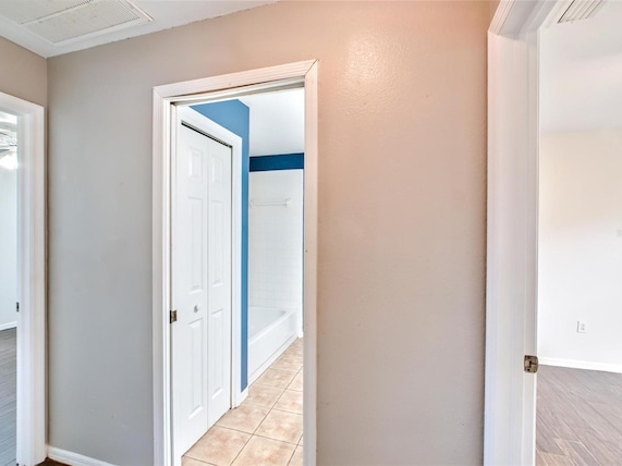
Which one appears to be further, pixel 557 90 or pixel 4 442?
pixel 557 90

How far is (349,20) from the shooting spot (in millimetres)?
1139

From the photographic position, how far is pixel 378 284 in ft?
3.69

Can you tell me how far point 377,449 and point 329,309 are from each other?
58cm

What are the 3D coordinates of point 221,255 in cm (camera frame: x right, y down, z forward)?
(-67, 17, 211)

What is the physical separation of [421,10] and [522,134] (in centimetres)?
61

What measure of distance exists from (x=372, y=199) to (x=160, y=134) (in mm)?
1088

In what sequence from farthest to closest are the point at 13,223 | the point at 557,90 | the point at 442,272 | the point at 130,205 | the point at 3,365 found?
the point at 13,223, the point at 3,365, the point at 557,90, the point at 130,205, the point at 442,272

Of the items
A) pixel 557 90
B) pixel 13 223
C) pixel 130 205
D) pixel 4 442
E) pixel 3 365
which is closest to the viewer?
pixel 130 205

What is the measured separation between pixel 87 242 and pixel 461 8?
2036 mm

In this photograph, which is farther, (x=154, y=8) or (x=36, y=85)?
(x=36, y=85)

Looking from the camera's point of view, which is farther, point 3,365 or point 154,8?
point 3,365

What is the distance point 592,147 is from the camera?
2.94 meters

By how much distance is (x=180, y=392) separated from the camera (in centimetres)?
170

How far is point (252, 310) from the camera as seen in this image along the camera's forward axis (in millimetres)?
4022

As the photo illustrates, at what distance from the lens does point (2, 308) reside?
12.8 ft

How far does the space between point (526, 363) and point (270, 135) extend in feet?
9.33

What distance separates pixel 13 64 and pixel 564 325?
4945 mm

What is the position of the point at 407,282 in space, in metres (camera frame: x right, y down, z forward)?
(0.37, 0.19, 1.10)

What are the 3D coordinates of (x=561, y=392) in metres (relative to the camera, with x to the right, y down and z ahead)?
(2.25, 1.44, 2.57)

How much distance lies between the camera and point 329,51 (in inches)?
45.7

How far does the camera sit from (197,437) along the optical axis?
1835 mm

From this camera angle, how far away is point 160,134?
1.39 meters
